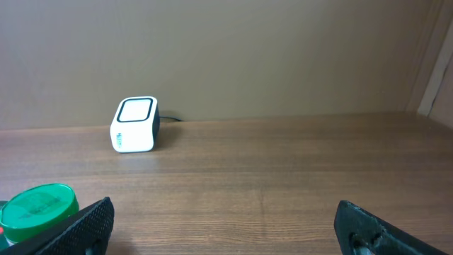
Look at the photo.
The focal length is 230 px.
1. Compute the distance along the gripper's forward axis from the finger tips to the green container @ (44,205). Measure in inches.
4.5
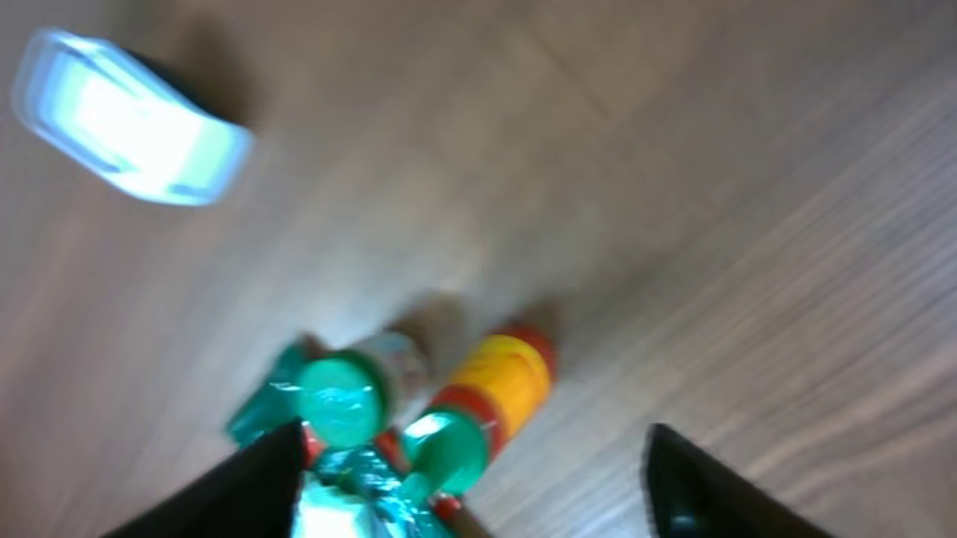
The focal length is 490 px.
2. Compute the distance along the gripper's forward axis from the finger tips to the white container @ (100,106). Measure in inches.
12.7
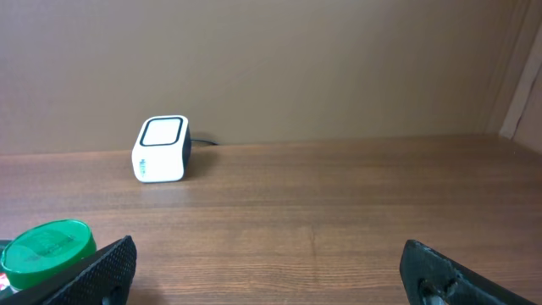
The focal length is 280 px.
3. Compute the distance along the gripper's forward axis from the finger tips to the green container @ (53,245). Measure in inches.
4.6
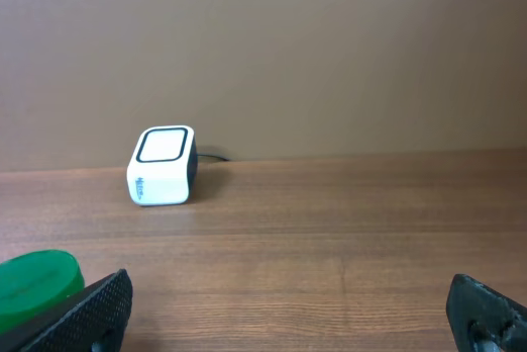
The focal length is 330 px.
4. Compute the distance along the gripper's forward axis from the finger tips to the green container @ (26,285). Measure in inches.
4.4
